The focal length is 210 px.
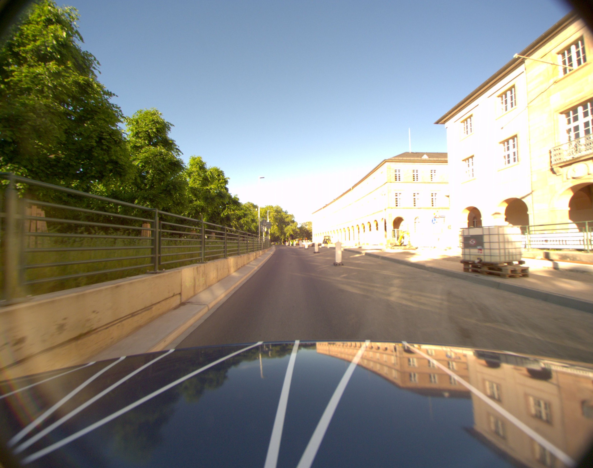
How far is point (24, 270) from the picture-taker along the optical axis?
2.06 m

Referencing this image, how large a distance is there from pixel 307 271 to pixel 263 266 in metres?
3.23

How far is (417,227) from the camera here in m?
33.2

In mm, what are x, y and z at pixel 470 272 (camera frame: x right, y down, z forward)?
(5496, 1163, 6641)

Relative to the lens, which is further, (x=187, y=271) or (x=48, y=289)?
(x=187, y=271)

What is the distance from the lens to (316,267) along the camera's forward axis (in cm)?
1094

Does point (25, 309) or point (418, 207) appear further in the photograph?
point (418, 207)

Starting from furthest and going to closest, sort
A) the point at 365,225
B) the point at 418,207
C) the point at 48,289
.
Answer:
1. the point at 365,225
2. the point at 418,207
3. the point at 48,289

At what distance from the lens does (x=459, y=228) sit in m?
19.7

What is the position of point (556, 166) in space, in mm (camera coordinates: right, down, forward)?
(15167, -4113, 12211)

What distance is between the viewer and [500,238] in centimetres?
581

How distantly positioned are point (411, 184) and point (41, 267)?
3829cm

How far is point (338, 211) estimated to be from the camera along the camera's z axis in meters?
60.6

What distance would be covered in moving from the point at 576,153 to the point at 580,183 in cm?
167

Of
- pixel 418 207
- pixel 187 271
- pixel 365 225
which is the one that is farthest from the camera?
pixel 365 225

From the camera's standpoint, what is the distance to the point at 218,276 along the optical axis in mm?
6724

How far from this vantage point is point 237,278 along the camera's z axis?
797cm

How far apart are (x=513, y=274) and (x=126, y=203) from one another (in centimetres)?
1971

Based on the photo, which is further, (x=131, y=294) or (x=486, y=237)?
(x=486, y=237)

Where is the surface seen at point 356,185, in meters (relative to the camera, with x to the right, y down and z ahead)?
(13.25, -11.40, 47.15)

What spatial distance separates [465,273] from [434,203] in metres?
39.9

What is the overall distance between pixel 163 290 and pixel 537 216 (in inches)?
802

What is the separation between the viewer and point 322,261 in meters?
12.9
